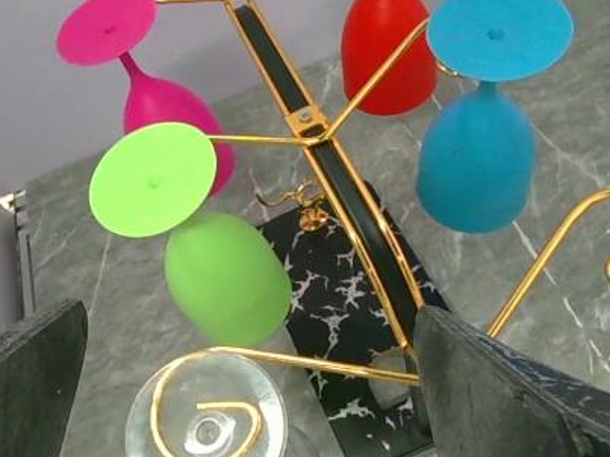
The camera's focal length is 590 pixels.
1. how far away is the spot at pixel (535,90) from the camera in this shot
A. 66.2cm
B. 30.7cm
A. 66.2cm
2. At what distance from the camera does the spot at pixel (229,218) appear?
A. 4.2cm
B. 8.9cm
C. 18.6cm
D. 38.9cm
D. 38.9cm
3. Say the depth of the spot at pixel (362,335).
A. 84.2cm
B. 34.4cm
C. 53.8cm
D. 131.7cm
C. 53.8cm
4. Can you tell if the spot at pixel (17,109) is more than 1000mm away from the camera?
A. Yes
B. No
B. No
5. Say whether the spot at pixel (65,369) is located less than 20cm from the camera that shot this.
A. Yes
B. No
A. Yes
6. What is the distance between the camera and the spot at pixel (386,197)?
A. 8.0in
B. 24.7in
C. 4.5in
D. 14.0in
B. 24.7in
